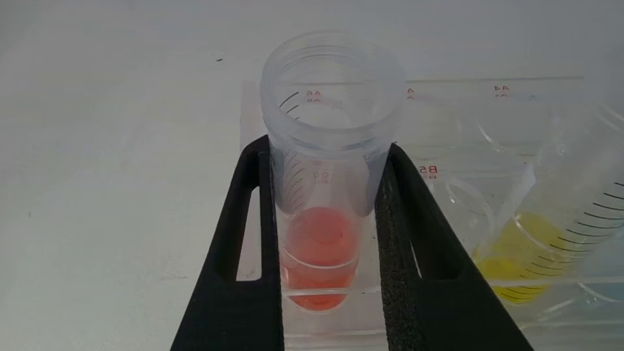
- measured depth of the rack at <605, 316> (centimetres): 19.4
- the rack at <605, 316>–the surface at <271, 282> distance (centimetres): 18.4
- the surface at <153, 152> distance to camera (centimetres): 23.1
- the surface at <544, 254> or the surface at <360, 290> farther away: surface at <360, 290>
- spatial distance the surface at <549, 112> to the surface at <153, 152> (centimetres): 23.6
- the surface at <436, 192> range from camera (centimetres): 22.4
